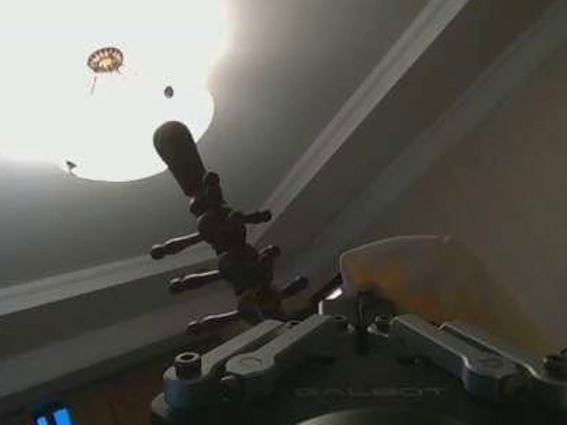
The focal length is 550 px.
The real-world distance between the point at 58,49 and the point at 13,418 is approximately 3.56 m.
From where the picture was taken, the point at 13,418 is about 4.49 m away.
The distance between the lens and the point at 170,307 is 4.87 m.
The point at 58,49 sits 1.98 m from the camera.
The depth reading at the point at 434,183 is 4.29 m.
